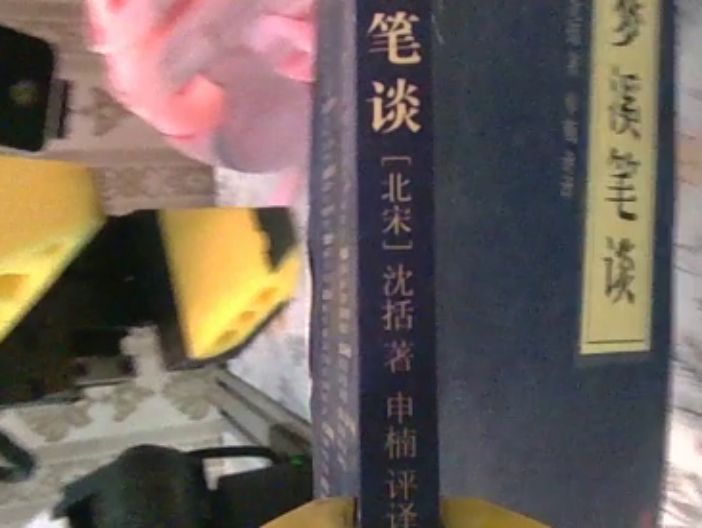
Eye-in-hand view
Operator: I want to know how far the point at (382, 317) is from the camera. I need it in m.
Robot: 0.073
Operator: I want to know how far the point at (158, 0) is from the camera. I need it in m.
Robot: 0.312
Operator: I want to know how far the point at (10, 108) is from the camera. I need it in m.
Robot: 0.262
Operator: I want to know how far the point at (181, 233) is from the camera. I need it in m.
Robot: 0.272
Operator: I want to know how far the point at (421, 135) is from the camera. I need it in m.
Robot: 0.072
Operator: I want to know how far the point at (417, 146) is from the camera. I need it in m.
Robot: 0.072
